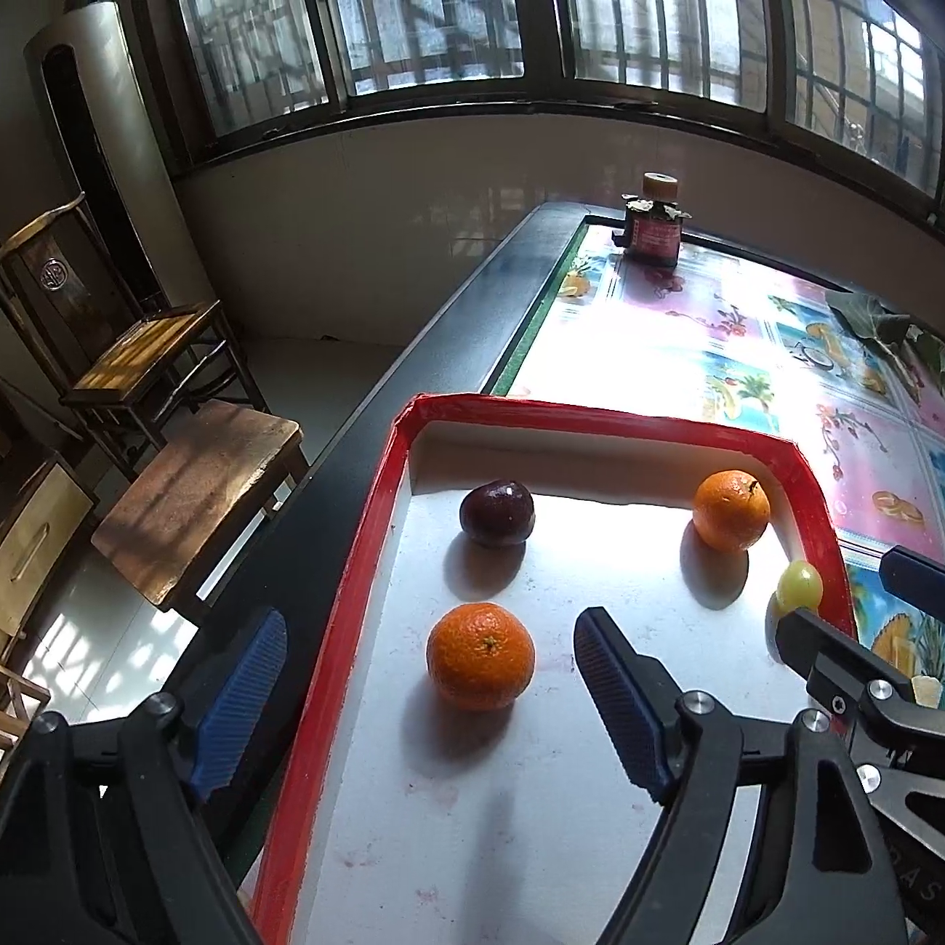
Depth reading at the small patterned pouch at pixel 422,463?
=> Not in this picture.
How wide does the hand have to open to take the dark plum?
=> 3.0 centimeters.
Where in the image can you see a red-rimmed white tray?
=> 361,573
